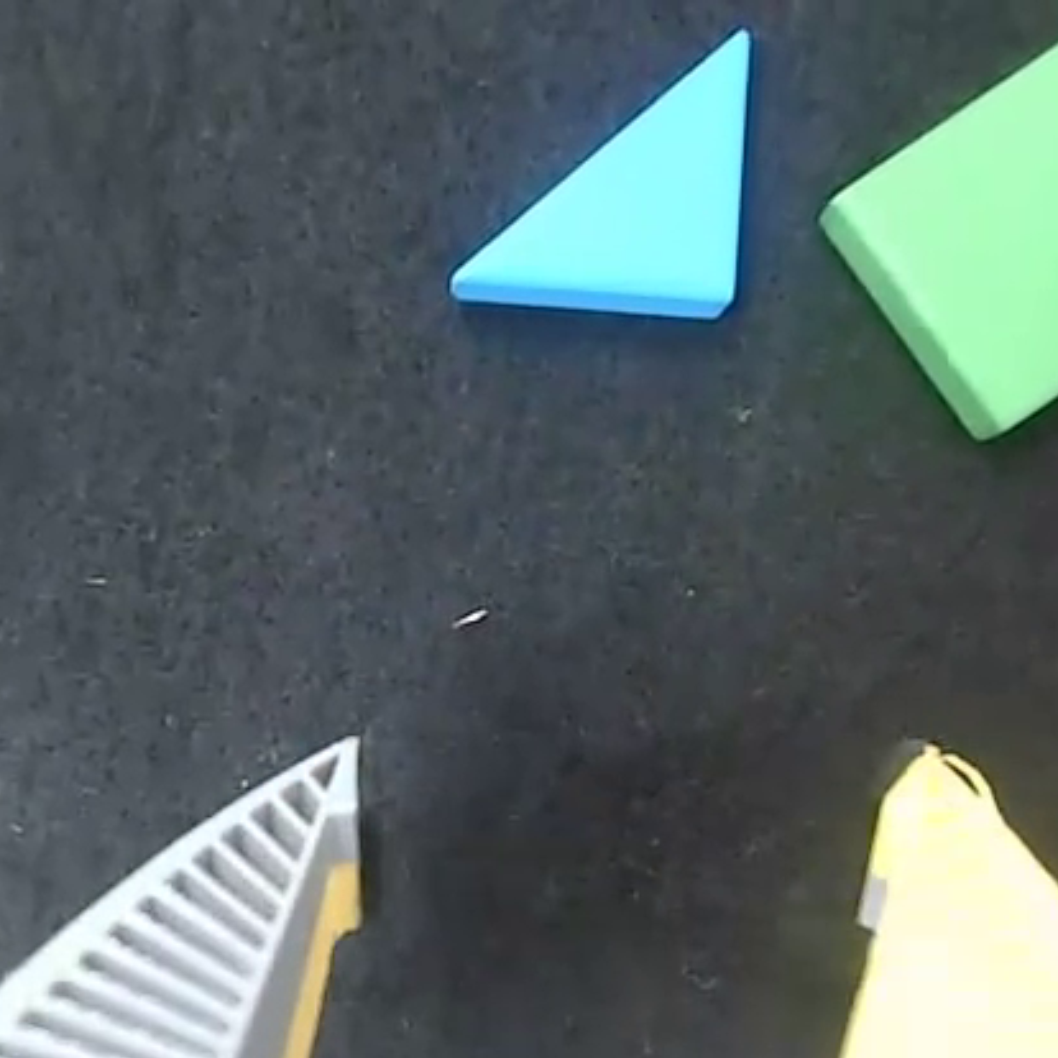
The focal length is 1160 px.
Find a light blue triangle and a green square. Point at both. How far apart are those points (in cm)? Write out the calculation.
Light blue triangle: at (624, 215), depth ≈ 14.0 cm
Green square: at (1031, 231), depth ≈ 13.8 cm
Difference across the image ≈ 4.8 cm
Depth difference = 14.0 - 13.8 = 0.2 cm
Straight-line distance = sqrt(difference across the image^2 + depth difference^2) = sqrt(4.8^2 + 0.2^2) = 4.8 cm
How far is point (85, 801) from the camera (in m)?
0.148
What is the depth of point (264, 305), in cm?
15.0
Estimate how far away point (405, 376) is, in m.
0.149
